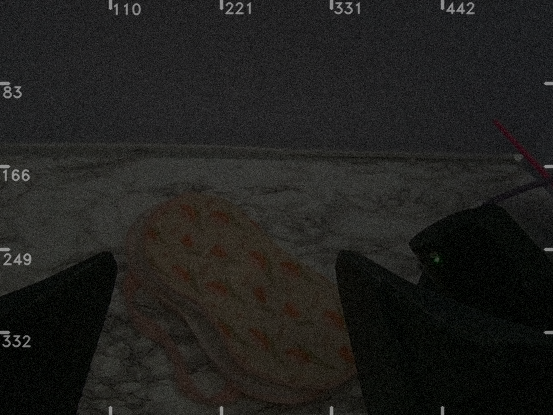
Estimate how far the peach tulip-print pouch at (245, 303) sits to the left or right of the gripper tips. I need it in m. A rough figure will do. right: 0.01
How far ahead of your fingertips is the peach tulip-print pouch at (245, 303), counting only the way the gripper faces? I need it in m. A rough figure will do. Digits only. 0.12
